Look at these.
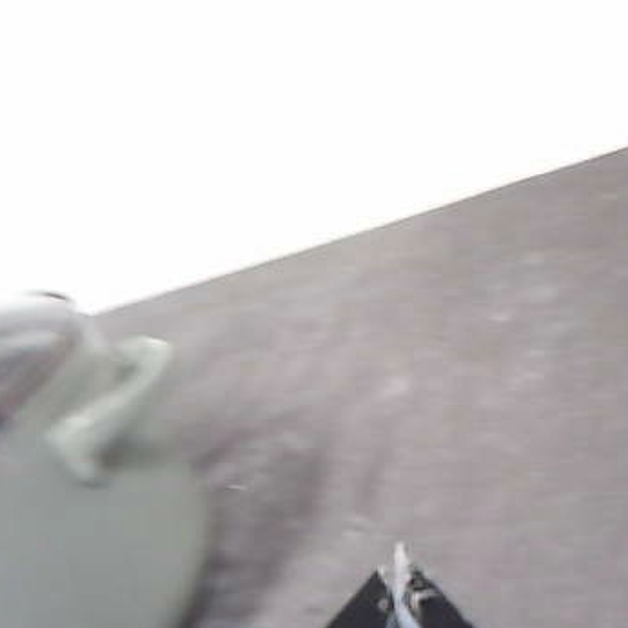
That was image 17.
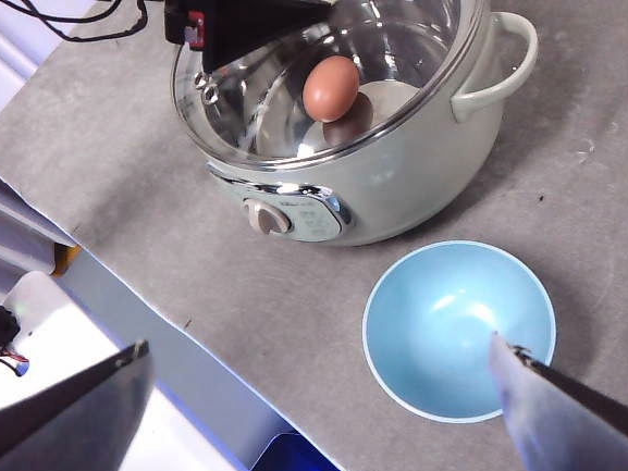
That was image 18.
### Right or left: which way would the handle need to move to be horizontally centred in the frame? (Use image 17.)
right

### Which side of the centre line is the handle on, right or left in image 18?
right

